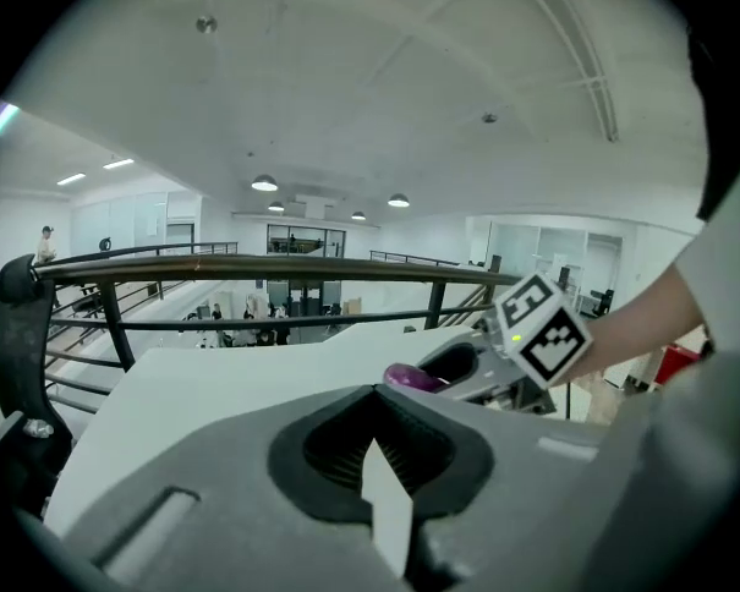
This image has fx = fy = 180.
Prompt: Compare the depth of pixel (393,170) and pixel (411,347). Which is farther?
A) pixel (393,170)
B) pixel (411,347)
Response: A) pixel (393,170)

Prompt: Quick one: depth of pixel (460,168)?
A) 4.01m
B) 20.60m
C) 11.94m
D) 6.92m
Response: A) 4.01m

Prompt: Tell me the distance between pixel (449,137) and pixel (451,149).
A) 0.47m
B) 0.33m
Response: A) 0.47m

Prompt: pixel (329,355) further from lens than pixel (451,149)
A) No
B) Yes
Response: A) No

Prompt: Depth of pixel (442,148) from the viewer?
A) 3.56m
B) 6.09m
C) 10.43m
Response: A) 3.56m

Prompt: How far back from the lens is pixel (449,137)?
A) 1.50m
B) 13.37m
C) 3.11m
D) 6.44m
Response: C) 3.11m

